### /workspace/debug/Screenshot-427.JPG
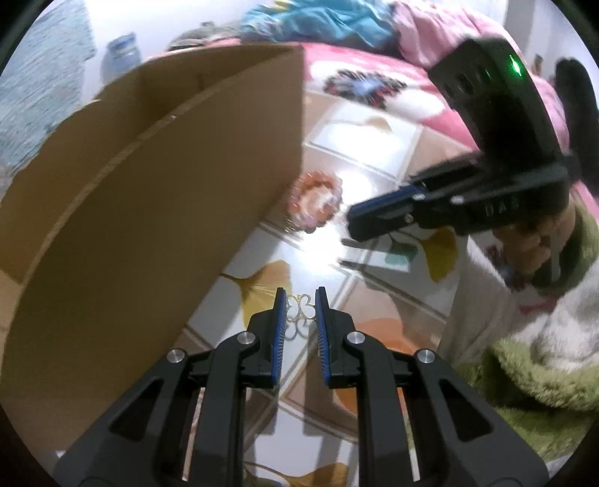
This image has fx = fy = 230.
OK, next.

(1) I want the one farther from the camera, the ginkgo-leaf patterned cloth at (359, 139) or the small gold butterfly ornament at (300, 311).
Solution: the ginkgo-leaf patterned cloth
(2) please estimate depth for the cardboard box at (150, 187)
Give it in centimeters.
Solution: 6.9cm
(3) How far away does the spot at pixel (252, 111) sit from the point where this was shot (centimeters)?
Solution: 10.2cm
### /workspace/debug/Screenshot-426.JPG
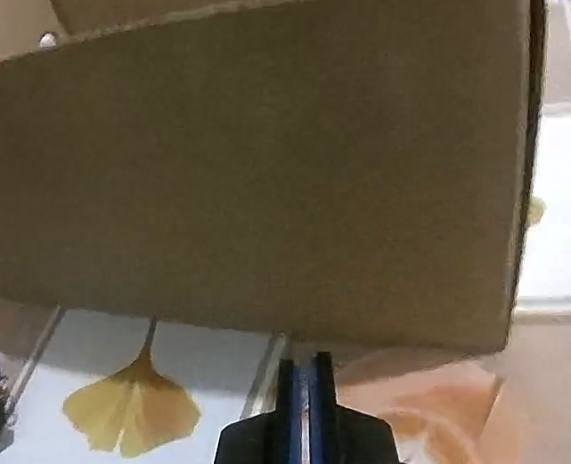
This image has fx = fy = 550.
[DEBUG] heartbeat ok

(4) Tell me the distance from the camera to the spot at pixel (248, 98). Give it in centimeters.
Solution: 9.6cm
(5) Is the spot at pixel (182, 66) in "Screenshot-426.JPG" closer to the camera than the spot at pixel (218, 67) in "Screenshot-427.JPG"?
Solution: yes
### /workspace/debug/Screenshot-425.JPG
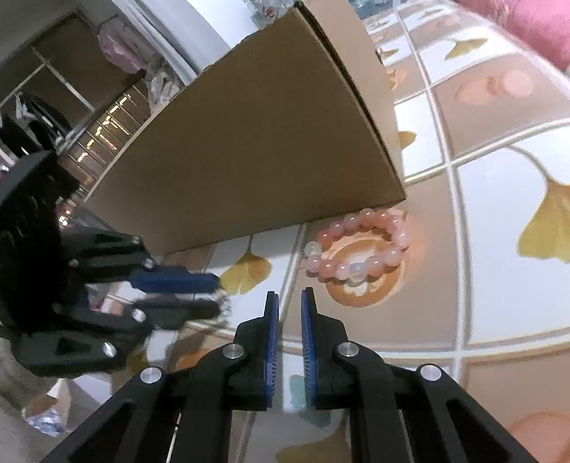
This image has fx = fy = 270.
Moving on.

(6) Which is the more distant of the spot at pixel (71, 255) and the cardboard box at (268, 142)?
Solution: the spot at pixel (71, 255)
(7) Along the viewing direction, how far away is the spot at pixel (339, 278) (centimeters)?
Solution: 13.5cm
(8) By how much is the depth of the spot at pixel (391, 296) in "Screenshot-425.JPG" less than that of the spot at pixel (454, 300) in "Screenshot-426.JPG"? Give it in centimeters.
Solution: 2.2cm
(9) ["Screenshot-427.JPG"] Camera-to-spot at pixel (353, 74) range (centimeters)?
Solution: 29.4cm
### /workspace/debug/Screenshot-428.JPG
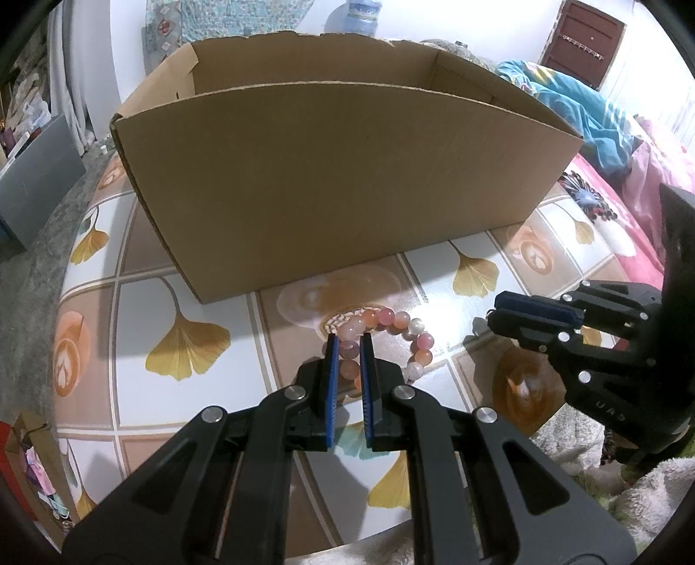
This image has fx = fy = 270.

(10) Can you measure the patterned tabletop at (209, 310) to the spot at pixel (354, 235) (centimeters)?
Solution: 9.2cm
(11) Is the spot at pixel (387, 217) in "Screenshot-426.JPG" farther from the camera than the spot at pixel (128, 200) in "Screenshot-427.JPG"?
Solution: yes
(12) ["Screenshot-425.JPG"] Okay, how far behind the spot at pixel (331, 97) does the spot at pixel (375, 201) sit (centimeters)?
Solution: 4.6cm
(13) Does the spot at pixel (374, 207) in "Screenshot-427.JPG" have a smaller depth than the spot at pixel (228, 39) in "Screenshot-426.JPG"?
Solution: no
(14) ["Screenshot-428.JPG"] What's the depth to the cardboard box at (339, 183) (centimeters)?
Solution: 10.2cm
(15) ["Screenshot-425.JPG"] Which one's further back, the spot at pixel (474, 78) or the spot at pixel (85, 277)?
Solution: the spot at pixel (85, 277)
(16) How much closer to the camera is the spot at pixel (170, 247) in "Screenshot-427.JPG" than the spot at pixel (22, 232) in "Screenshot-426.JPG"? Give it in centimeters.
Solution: 6.8cm
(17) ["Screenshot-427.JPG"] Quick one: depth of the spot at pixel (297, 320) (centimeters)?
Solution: 14.1cm
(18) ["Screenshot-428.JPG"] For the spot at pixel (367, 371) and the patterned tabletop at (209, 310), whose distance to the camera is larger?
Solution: the patterned tabletop at (209, 310)
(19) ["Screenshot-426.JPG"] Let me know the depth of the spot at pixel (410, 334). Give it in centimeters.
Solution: 15.1cm
